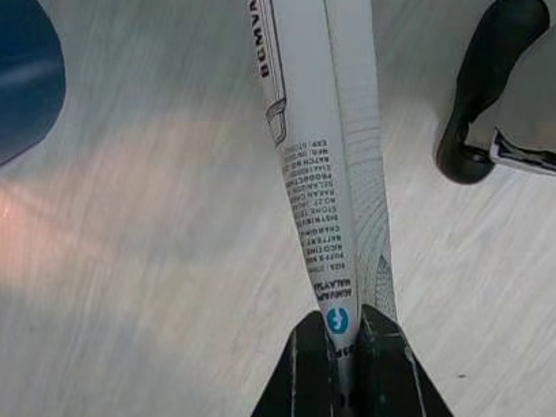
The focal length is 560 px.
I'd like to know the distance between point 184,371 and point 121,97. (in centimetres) 36.0 centimetres.
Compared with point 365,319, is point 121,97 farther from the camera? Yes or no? Yes.
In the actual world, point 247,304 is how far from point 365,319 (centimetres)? 59.2 centimetres.
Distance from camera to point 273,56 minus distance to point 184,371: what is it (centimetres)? -63.3 centimetres.
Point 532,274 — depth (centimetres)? 60.3 centimetres.
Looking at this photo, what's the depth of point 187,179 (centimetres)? 62.0 centimetres.
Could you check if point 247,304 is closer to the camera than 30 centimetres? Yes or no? No.
